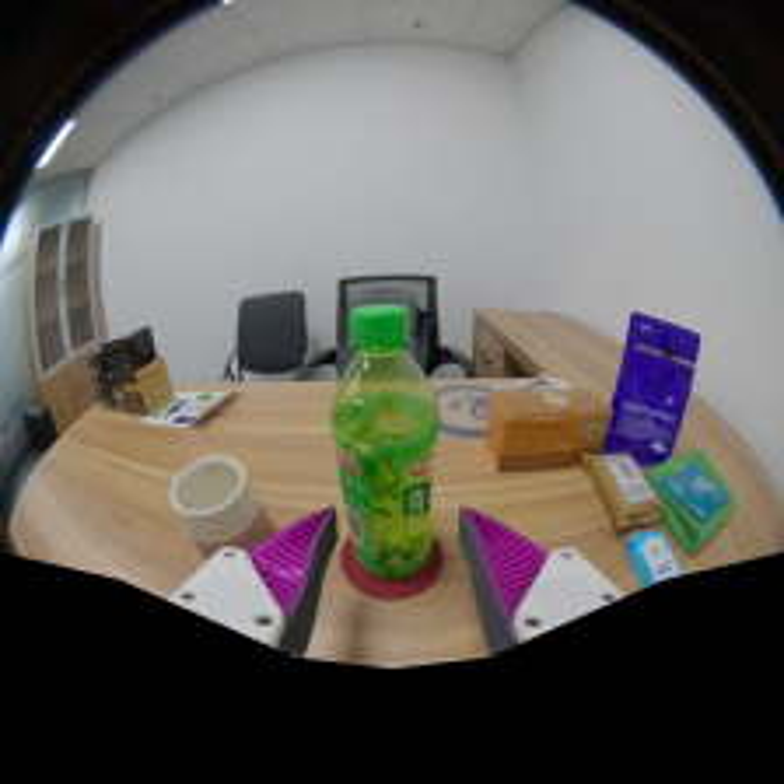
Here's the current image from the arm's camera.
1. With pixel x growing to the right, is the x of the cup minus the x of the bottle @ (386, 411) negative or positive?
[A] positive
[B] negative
[B]
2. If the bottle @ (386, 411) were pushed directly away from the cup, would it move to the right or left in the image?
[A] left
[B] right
[B]
